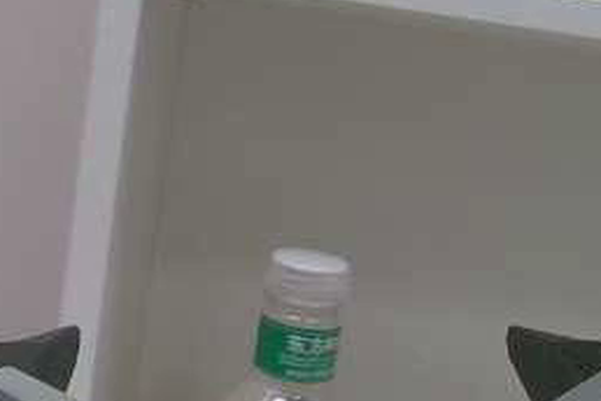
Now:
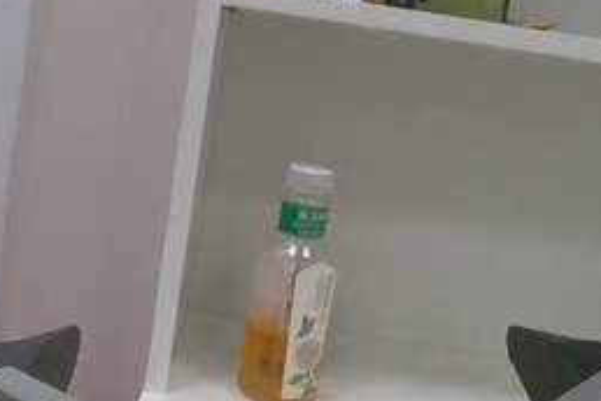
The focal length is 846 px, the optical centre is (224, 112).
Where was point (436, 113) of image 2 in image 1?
[499, 145]
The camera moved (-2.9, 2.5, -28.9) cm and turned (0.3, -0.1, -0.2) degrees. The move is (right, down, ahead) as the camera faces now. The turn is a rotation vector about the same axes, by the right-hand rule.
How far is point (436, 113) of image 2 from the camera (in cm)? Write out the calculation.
In image 1: (499, 145)
Lens distortion: small
Without the rotation = (499, 145) rotated by (-0.3, 0.1, 0.2) degrees = (501, 150)
Disparity in x = 501 − 436 = 65 px
Pixels from centre = 501 − 224 = 277 px
Depth = (focal length × move right − pixels from centre × move ahead) / disparity = (846 × (-2.9) − 277 × (-28.9)) / 65 = (-2453.4 − (-8005.3)) / 65 = 5551.9 / 65 = 85.4 cm
